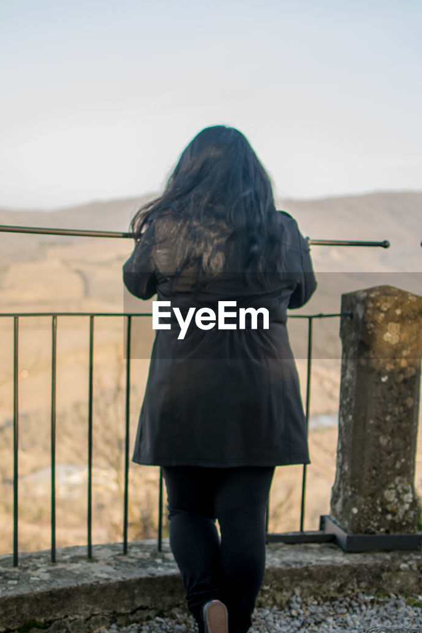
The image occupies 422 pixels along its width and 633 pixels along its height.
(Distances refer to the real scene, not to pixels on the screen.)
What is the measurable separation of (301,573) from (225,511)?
2.59ft

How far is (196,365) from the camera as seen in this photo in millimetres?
1760

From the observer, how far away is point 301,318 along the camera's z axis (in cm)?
256

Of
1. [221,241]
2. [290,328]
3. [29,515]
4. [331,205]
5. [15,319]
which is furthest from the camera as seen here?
[331,205]

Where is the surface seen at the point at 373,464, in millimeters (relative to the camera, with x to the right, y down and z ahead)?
(669, 613, 2473)

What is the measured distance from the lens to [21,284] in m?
22.8

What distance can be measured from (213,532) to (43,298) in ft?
73.2

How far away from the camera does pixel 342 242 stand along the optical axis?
8.36 feet

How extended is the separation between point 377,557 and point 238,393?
1199 millimetres

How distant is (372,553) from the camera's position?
97.6 inches

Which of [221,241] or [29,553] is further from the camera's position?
[29,553]

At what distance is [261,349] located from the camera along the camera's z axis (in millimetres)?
1783

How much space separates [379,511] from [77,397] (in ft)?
71.2

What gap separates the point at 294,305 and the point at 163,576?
113 centimetres

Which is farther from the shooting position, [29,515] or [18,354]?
[29,515]

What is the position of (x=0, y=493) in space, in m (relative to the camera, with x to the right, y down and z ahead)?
(-6.75, 5.66, 18.98)

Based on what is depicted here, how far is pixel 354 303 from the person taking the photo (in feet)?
8.34

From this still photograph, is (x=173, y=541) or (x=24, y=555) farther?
(x=24, y=555)

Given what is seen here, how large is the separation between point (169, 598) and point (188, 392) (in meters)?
0.97

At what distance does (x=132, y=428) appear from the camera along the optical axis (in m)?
18.1

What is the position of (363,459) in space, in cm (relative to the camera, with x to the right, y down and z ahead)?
(63, 59, 248)

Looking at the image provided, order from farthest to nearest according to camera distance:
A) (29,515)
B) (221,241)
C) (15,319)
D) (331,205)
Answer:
1. (331,205)
2. (29,515)
3. (15,319)
4. (221,241)

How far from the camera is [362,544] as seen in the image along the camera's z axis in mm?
2477
